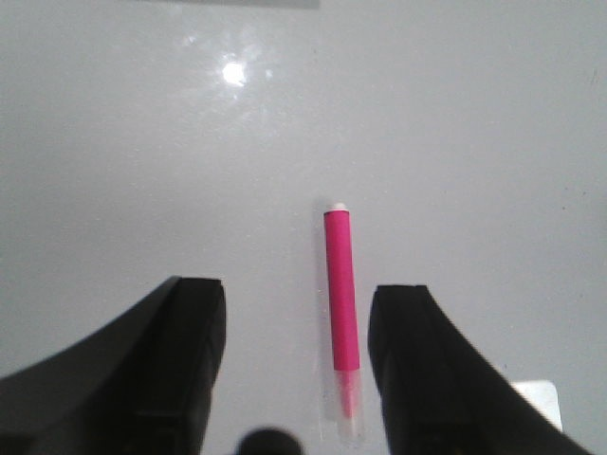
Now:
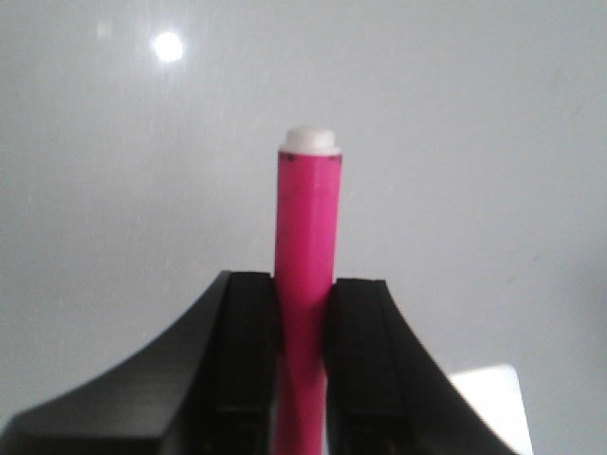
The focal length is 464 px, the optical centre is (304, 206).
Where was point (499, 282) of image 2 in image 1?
[555, 208]
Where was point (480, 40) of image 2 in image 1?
[547, 34]
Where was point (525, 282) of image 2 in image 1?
[575, 209]
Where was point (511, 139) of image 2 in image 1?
[568, 106]
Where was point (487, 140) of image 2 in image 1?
[550, 106]
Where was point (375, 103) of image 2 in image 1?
[467, 75]
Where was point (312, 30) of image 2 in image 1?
[424, 23]
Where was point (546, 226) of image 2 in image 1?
[593, 170]
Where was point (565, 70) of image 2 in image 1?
out of view
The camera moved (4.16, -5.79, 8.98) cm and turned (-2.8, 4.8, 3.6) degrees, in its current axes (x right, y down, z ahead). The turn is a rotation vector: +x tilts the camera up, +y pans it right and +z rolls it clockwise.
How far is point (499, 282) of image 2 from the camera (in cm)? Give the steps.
Match in image 1: (555, 208)
Lens distortion: small
Corrected for the turn = (555, 208) rotated by (2.8, -4.8, -3.6) degrees = (506, 172)
Disparity in y = 172 − 282 = -110 px
Pixels from centre = 172 − 206 = -34 px
Depth = (focal length × move down − pixels from centre × move ahead) ÷ disparity = (464 × (-5.79) − (-34) × 8.98) ÷ (-110) = (-2686.56 − (-305.32)) ÷ (-110) = -2381.24 ÷ (-110) = 21.6 cm
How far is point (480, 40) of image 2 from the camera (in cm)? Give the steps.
Match in image 1: (547, 34)
Lens distortion: small
Corrected for the turn = (547, 34) rotated by (2.8, -4.8, -3.6) degrees = (492, 1)
Disparity in y = 1 − 40 = -39 px
Pixels from centre = 1 − 206 = -205 px
Depth = (focal length × move down − pixels from centre × move ahead) ÷ disparity = (464 × (-5.79) − (-205) × 8.98) ÷ (-39) = (-2686.56 − (-1840.9)) ÷ (-39) = -845.66 ÷ (-39) = 21.7 cm
